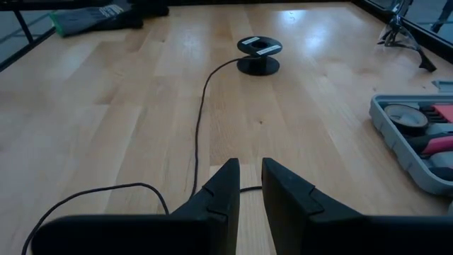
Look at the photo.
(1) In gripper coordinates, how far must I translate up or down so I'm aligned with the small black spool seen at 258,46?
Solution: It's 5.0 centimeters up in the gripper's frame.
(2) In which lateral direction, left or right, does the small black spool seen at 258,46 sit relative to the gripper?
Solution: Right for the small black spool seen at 258,46.
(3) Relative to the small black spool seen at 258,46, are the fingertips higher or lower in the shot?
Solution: The fingertips are lower in the shot.
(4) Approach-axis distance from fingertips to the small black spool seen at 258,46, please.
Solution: 27.9 centimeters or so.
